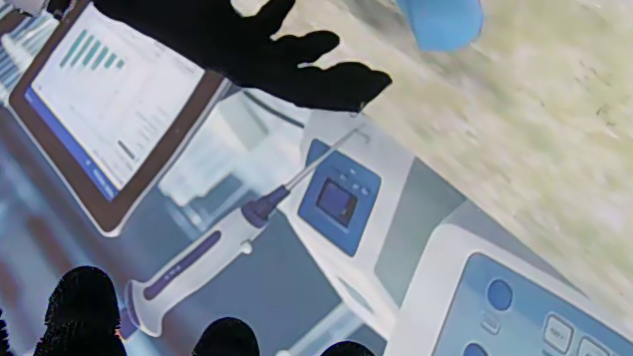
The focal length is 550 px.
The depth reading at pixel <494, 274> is 639 millimetres.
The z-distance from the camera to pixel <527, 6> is 294 millimetres.
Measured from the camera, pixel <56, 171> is 794 millimetres away.
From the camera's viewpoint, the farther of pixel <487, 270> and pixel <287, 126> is pixel <287, 126>.
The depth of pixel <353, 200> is 698 millimetres.
